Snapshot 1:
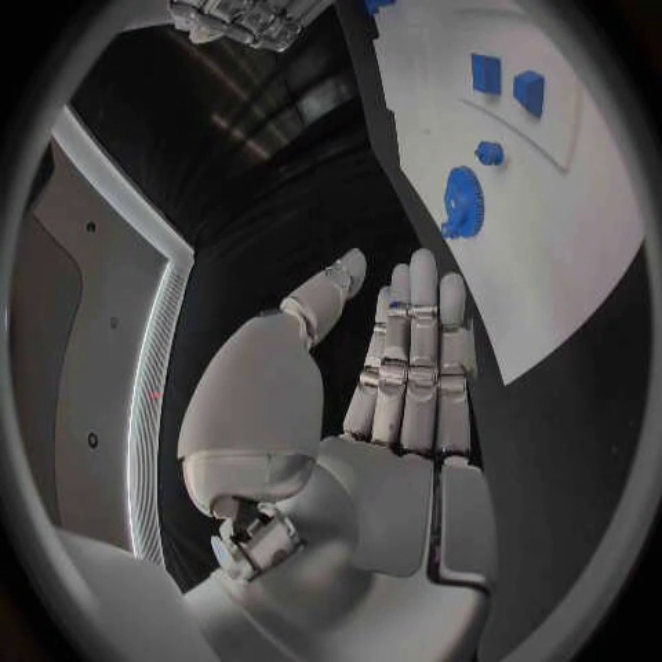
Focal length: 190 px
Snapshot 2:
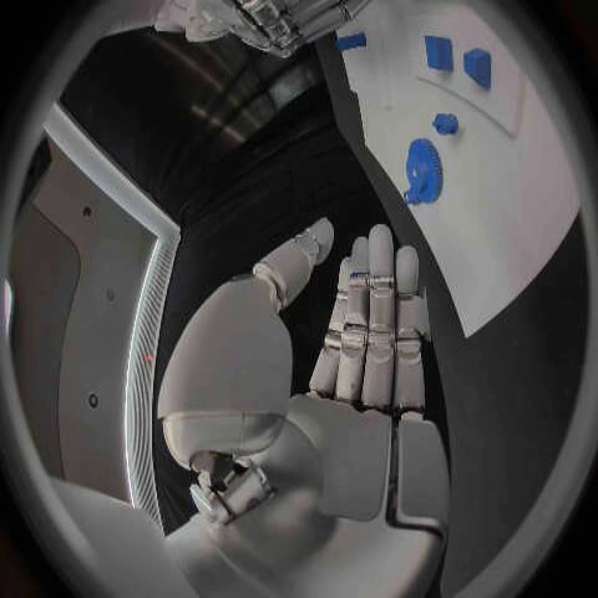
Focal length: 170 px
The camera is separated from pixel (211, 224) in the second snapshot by 1.29 metres.
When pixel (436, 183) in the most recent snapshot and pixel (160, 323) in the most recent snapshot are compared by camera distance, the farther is pixel (160, 323) in the most recent snapshot.
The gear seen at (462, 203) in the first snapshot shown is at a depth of 0.14 metres.
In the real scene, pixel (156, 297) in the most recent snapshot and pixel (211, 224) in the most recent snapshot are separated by 0.75 metres, point to point.
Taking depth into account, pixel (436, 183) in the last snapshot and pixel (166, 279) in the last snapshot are 1.89 metres apart.
